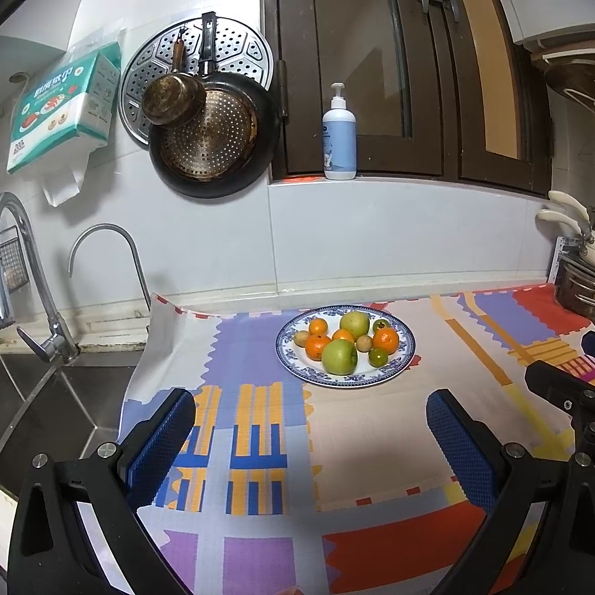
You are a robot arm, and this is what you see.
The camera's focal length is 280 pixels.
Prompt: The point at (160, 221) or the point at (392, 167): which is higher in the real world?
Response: point at (392, 167)

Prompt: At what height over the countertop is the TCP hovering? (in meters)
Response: 0.171

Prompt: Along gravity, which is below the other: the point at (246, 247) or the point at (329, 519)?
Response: point at (329, 519)

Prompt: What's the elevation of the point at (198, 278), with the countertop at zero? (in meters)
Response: 0.088

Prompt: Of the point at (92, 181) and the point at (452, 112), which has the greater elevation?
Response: point at (452, 112)

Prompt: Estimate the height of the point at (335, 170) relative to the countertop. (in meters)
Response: 0.266

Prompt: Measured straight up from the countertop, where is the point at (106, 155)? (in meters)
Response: 0.368

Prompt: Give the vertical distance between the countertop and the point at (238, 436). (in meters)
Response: 0.000

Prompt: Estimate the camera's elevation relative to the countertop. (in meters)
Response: 0.264

